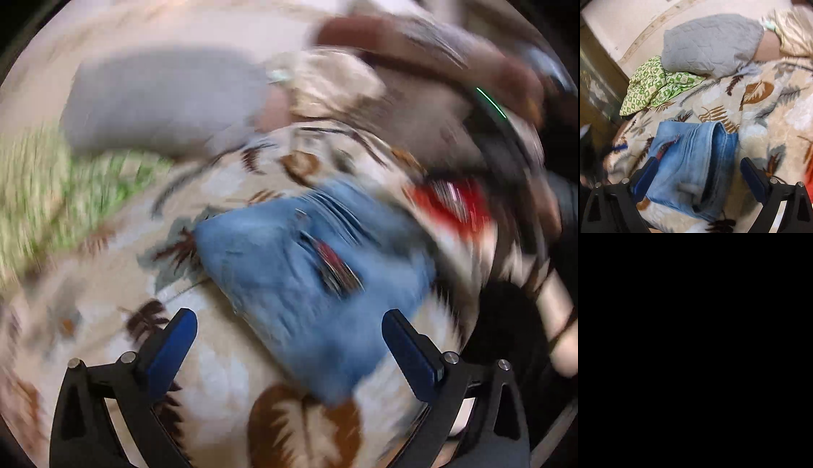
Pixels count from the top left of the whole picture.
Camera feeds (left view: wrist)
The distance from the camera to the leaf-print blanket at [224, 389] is 0.167 m.
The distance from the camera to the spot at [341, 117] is 0.704 m.
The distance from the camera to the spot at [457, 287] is 0.251 m.
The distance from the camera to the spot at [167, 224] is 0.319 m.
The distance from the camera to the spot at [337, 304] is 0.160 m.
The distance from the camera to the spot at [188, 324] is 0.099 m.
